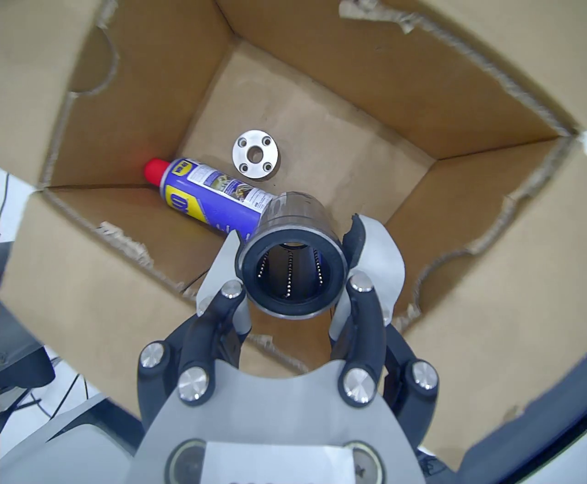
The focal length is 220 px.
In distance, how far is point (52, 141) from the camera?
156 millimetres

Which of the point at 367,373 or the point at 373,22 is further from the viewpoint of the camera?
the point at 373,22

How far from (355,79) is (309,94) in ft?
0.238

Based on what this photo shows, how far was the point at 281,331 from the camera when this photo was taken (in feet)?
0.603

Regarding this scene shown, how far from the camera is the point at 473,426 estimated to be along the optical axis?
14.9 cm

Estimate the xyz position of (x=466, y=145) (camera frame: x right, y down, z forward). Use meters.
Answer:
(0.162, -0.080, 0.184)

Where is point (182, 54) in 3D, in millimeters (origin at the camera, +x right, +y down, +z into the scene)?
(-103, -182, 208)

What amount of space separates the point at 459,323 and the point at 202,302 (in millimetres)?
159

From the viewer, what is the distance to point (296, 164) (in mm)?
278

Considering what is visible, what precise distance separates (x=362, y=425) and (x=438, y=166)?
0.274 meters

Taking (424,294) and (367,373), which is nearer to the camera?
(367,373)

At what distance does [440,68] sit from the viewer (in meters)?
0.126

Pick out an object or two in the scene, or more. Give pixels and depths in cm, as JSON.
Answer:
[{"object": "short metal tube", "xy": [293, 270], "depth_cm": 12.3}]

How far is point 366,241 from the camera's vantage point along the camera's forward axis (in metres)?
0.092

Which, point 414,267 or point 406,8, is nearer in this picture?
point 406,8

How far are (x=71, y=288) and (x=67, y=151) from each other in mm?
112

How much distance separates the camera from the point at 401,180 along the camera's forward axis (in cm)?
26.3

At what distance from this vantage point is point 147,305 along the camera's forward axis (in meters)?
0.163
